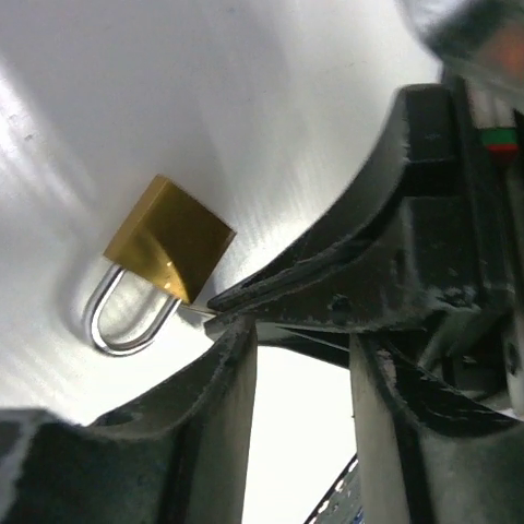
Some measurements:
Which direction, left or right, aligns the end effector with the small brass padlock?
Left
